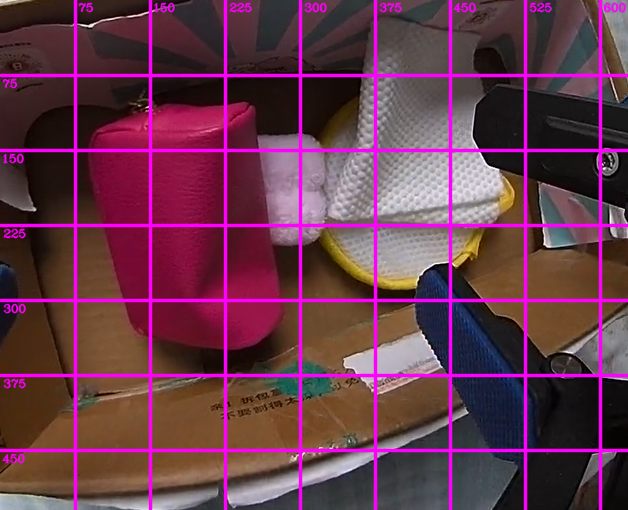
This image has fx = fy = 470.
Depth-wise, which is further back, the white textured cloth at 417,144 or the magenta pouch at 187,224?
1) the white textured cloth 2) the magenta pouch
1
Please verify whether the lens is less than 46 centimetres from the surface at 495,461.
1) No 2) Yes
2
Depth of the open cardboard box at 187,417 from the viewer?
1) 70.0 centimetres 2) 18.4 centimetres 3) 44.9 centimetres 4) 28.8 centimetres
2
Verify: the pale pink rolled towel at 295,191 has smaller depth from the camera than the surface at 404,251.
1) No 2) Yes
2
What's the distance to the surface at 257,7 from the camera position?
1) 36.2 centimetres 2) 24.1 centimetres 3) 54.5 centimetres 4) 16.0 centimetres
4
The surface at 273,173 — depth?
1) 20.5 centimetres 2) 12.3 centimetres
1
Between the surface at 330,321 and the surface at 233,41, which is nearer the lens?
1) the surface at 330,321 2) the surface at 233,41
2
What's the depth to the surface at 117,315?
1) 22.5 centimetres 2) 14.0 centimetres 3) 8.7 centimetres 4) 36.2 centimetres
1
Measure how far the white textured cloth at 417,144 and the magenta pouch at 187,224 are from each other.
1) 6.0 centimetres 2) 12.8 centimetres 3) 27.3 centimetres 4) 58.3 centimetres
2
